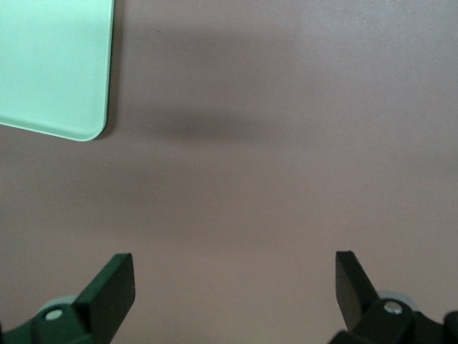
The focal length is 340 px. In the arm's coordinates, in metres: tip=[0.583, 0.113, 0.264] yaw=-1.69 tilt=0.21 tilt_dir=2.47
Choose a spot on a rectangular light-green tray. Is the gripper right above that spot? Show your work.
Rectangular light-green tray: pixel (43, 24)
Spot straight below the gripper: (270, 117)
Error right in the picture: about -0.267 m
Error up in the picture: about 0.113 m
Picture right, in the arm's axes = (cos(yaw), sin(yaw)) = (cos(-1.69), sin(-1.69)) = (-0.119, -0.993)
Picture up, in the arm's axes = (-sin(yaw), cos(yaw)) = (0.993, -0.119)
Move = error right * picture right + error up * picture up = -0.267 * (-0.119, -0.993) + 0.113 * (0.993, -0.119) = (0.144, 0.252) m
Target = tip + move = (0.583, 0.113) + (0.144, 0.252) = (0.727, 0.365) m
Distance to move = sqrt(0.144^2 + 0.252^2) = 0.290 m
Lined up (within 0.02 m)? 0.290 >= 0.02, so no
